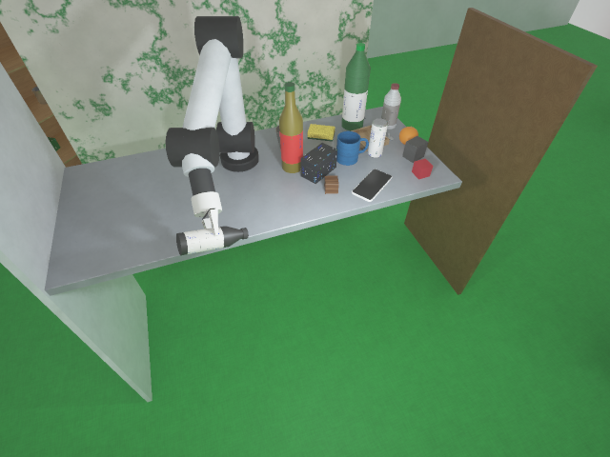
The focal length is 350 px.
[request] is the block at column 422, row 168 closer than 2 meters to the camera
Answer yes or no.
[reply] yes
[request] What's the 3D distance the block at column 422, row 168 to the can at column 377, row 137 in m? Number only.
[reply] 0.19
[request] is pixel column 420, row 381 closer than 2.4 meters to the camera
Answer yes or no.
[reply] yes
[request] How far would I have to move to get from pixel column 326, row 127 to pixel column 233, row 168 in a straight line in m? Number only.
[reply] 0.41
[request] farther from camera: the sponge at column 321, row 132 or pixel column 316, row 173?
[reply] sponge at column 321, row 132
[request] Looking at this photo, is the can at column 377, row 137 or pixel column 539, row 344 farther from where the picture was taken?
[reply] pixel column 539, row 344
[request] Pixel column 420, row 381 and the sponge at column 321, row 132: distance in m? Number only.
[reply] 1.18
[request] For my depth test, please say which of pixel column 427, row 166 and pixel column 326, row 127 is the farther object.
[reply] pixel column 326, row 127
